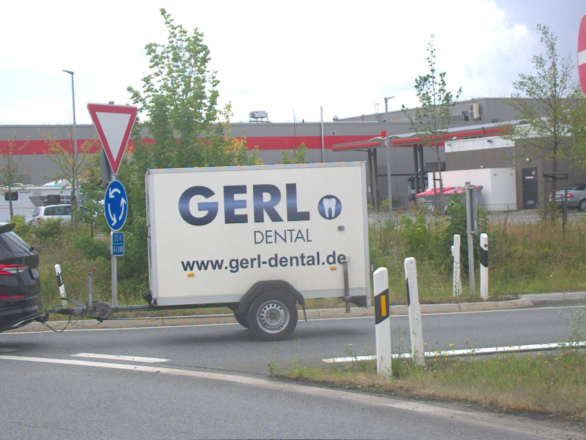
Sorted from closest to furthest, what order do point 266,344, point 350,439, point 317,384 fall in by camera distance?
point 350,439, point 317,384, point 266,344

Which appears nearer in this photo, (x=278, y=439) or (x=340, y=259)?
(x=278, y=439)

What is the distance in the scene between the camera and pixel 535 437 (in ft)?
27.2

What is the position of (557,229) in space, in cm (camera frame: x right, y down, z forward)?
(685, 24, 3255)

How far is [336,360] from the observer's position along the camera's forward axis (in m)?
12.5

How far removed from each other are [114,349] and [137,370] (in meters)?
2.07

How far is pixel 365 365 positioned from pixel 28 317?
4.83 metres

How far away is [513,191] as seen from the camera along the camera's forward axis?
6565cm

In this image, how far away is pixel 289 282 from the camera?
14.8 m

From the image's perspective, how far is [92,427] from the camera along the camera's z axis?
8.93 metres

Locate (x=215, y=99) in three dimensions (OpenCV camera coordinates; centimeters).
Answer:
(-207, -318, 3328)

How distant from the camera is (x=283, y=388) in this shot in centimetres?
1085

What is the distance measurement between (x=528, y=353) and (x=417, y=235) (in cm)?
2110

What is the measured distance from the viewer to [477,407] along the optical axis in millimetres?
9467

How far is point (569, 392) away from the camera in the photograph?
378 inches

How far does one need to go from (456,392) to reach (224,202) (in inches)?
218

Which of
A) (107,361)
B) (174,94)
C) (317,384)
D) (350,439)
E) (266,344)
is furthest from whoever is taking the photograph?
(174,94)

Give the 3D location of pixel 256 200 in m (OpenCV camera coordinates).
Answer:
(-0.44, -0.23, 14.90)

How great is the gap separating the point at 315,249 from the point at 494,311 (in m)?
3.96

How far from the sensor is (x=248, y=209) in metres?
14.9

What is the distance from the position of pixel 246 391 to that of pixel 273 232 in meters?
4.41

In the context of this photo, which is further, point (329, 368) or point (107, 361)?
point (107, 361)

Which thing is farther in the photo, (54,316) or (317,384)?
(54,316)
